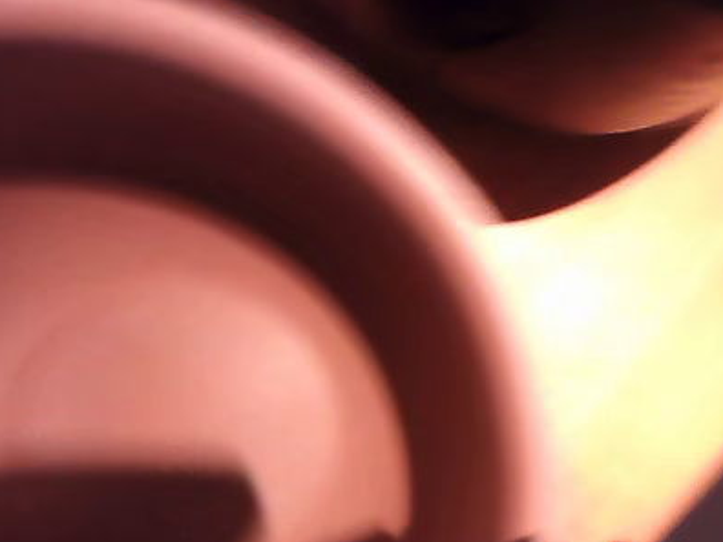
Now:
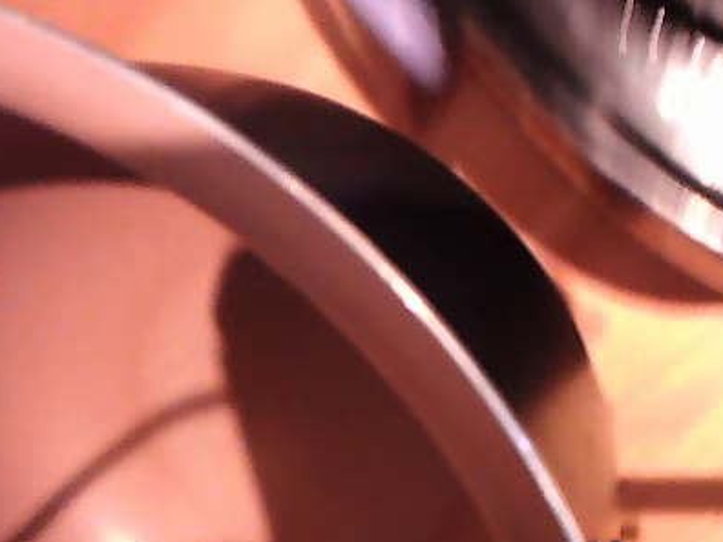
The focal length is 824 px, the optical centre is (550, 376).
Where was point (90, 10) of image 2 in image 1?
out of view
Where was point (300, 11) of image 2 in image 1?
out of view
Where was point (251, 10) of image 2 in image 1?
out of view
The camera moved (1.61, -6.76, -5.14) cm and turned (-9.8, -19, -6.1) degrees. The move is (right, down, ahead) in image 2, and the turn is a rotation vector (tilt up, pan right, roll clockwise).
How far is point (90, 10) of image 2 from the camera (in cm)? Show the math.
Same point in image 1: out of view, so can't triangulate
Depth: about 29.4 cm
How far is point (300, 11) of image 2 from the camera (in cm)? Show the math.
Same point in image 1: out of view, so can't triangulate
Depth: about 28.8 cm
